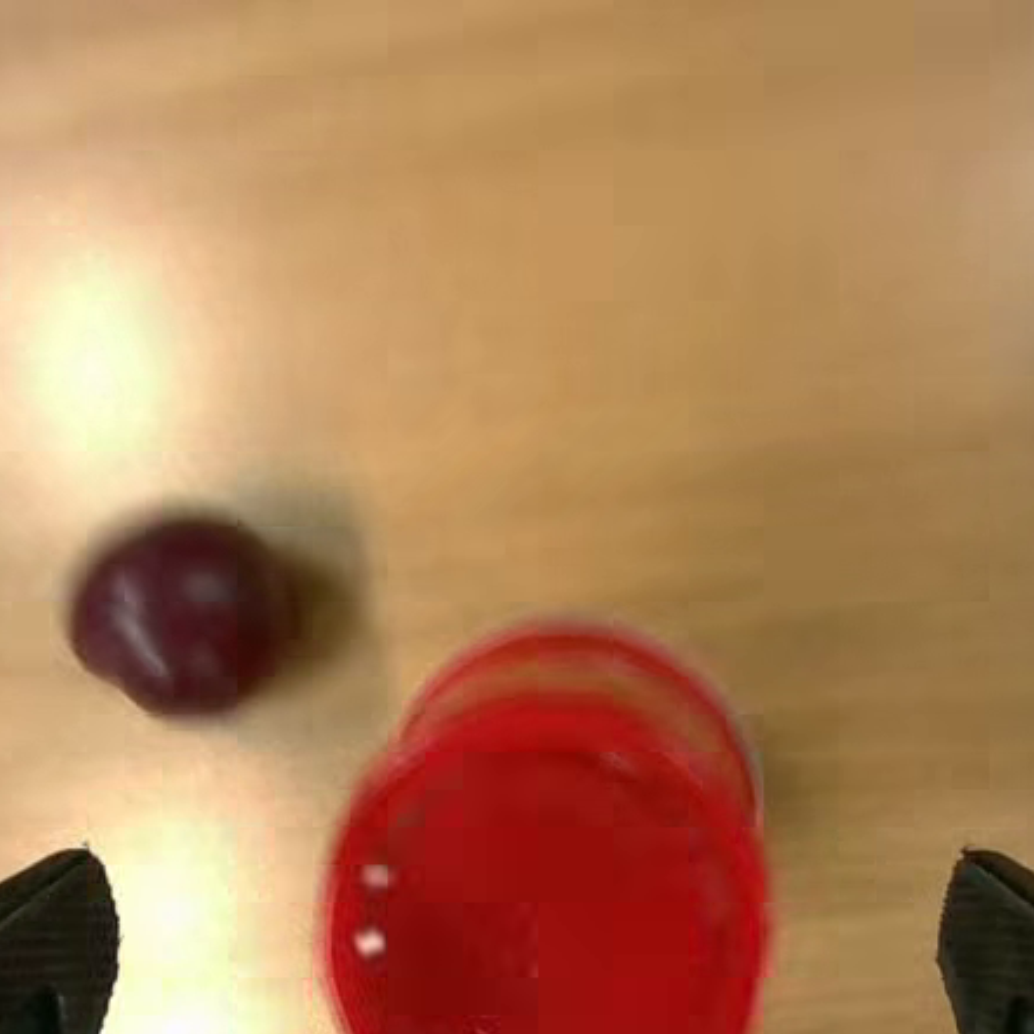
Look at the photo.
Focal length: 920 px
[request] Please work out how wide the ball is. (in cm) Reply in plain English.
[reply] I'd estimate 5 cm.
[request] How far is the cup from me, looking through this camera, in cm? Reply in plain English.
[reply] The cup sits about 12 cm away.
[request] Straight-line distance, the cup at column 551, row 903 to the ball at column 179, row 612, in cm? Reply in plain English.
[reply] My estimate is 12 cm.
